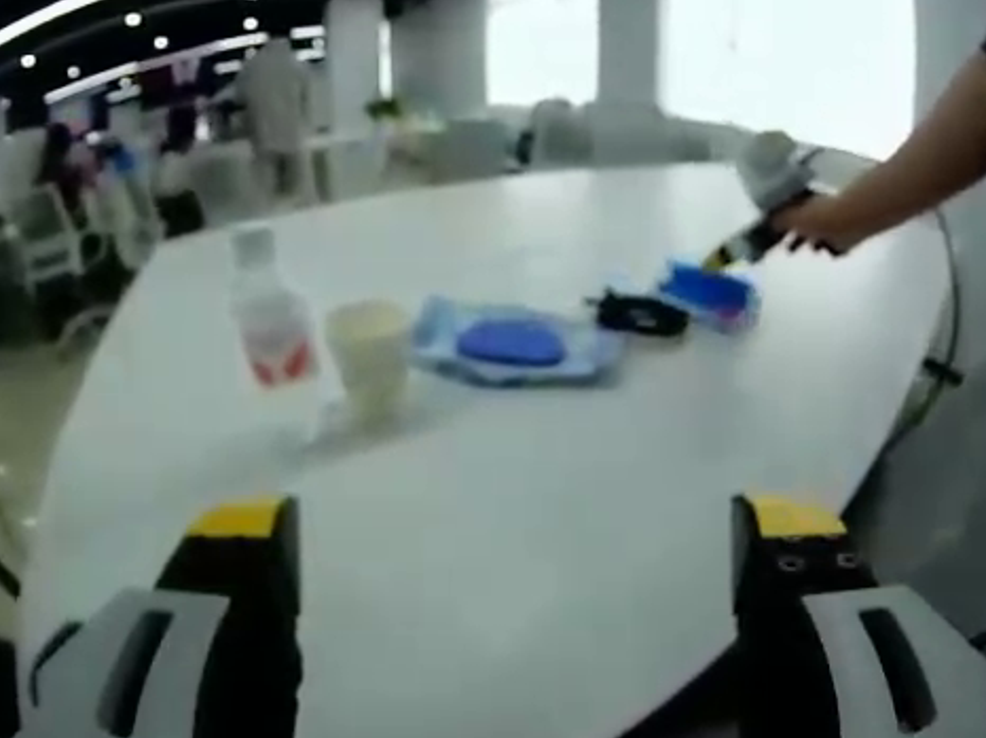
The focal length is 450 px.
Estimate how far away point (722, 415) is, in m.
0.355
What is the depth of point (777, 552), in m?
0.075
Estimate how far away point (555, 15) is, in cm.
336.1
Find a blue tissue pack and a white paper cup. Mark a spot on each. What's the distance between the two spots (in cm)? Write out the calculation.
Blue tissue pack: at (483, 345), depth: about 43.8 cm
White paper cup: at (367, 330), depth: about 32.9 cm
Difference in the image plane: about 8.5 cm
Depth difference = 43.8 - 32.9 = 10.9 cm
Distance = sqrt(difference in the image plane^2 + depth difference^2) = sqrt(8.5^2 + 10.9^2) = 13.8 cm
